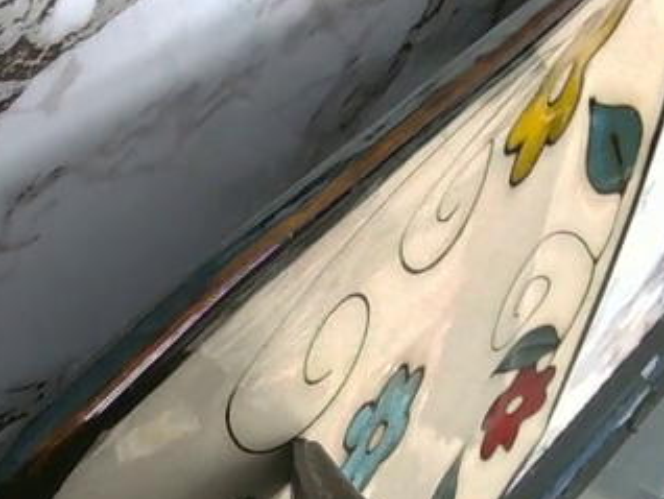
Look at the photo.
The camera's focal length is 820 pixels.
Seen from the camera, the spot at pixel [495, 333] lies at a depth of 22 cm.
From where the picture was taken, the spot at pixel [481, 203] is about 17 cm away.
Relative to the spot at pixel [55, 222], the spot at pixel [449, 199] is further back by 4 cm.
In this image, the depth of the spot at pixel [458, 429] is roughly 23 cm.
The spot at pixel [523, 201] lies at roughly 19 cm from the camera.
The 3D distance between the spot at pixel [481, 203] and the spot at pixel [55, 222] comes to 9 cm.
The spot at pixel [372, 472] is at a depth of 18 cm.
